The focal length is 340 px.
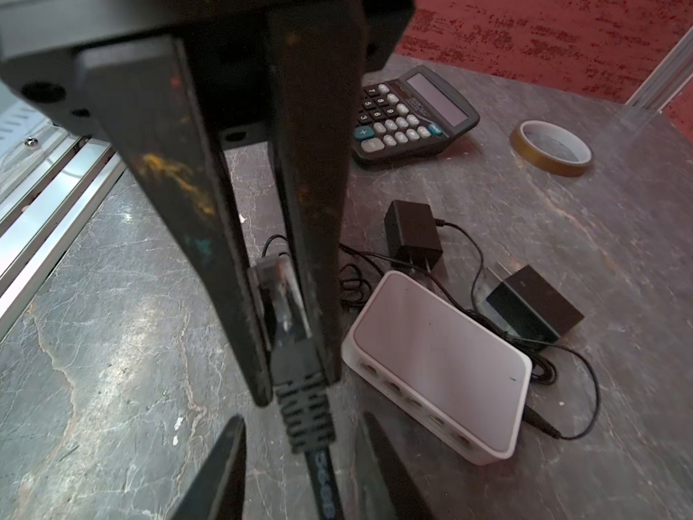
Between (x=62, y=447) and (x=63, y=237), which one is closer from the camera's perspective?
(x=62, y=447)

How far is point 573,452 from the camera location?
0.242m

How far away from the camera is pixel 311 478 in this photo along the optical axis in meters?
0.079

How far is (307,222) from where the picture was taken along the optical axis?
76 millimetres

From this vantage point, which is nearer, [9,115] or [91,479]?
[91,479]

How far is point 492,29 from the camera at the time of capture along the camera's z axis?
0.600m

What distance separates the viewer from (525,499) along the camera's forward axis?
0.710 ft

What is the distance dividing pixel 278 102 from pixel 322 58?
0.038 feet

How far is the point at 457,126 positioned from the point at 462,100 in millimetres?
35

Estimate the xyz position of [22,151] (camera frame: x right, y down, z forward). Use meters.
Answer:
(-0.281, -0.088, 0.253)

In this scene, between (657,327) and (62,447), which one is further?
(657,327)

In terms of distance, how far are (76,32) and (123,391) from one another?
18.8cm

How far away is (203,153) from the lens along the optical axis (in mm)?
63

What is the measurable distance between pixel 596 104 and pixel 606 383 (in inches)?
19.76

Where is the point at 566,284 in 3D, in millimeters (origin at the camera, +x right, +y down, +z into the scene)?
(186, 18, 333)

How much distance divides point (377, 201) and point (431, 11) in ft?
1.393

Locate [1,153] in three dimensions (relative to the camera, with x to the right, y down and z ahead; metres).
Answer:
(-0.294, -0.085, 0.246)

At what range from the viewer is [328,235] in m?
0.078

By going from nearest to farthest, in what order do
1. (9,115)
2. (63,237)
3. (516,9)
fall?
(63,237) → (9,115) → (516,9)

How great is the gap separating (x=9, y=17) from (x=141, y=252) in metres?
0.210

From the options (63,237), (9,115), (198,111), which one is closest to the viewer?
(198,111)

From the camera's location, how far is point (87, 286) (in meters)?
0.210

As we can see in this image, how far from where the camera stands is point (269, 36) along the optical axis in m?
0.062
